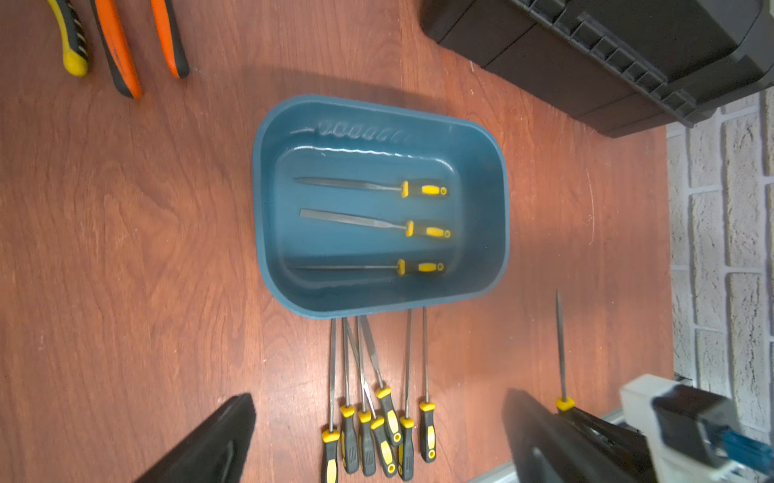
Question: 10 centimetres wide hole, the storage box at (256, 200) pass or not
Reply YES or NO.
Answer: NO

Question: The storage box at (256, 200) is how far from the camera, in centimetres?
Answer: Around 19.8 centimetres.

